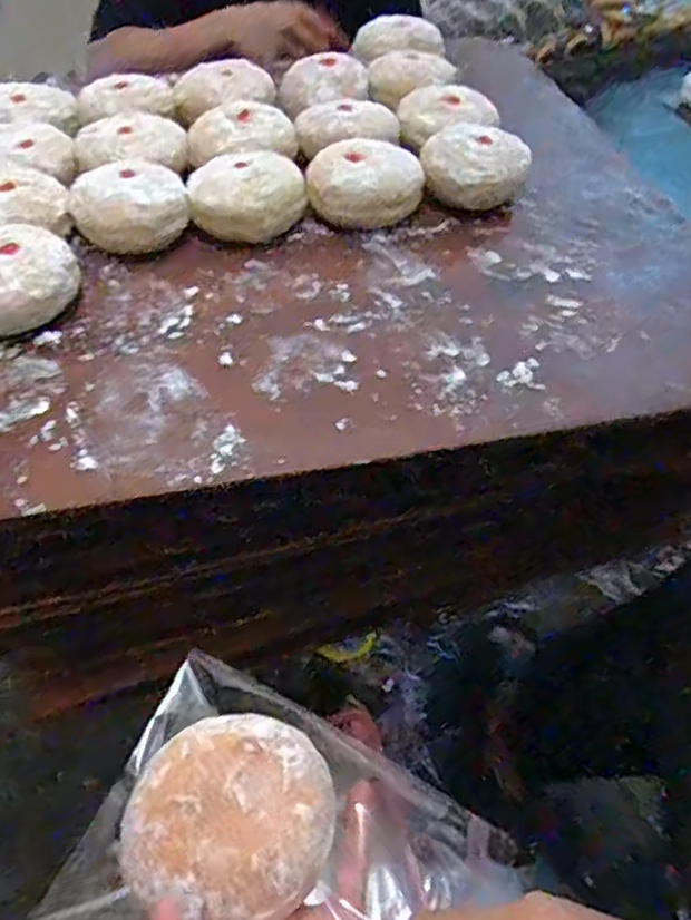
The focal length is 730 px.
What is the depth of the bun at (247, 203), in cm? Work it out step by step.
Edges: (188, 196), (307, 196)
Real size ≈ 9.2 cm
Apparent size = 307 - 188 = 119 px
Distance from the camera = focal length * real size / apparent size = 730 * 9.2 / 119 = 56.4 cm
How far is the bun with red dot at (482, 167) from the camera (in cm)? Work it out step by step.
Edges: (419, 160), (532, 160)
Real size ≈ 9.0 cm
Apparent size = 532 - 419 = 113 px
Distance from the camera = focal length * real size / apparent size = 730 * 9.0 / 113 = 58.1 cm
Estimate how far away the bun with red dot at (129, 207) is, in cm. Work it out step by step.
Edges: (68, 207), (189, 207)
Real size ≈ 9.1 cm
Apparent size = 189 - 68 = 121 px
Distance from the camera = focal length * real size / apparent size = 730 * 9.1 / 121 = 54.9 cm
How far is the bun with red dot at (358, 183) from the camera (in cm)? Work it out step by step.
Edges: (305, 183), (425, 183)
Real size ≈ 9.3 cm
Apparent size = 425 - 305 = 120 px
Distance from the camera = focal length * real size / apparent size = 730 * 9.3 / 120 = 56.6 cm
